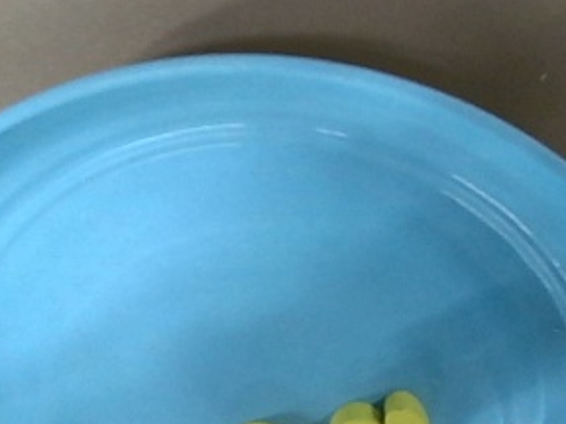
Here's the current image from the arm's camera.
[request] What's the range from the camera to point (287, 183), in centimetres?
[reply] 16.0 centimetres from the camera.
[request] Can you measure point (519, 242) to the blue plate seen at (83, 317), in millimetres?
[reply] It comes to 99 millimetres.
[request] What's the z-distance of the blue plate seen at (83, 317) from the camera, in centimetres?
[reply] It's roughly 17.6 centimetres from the lens.
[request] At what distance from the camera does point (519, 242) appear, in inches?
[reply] Depth: 6.2 inches.
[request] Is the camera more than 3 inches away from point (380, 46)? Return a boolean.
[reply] True
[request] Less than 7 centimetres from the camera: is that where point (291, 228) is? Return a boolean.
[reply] False
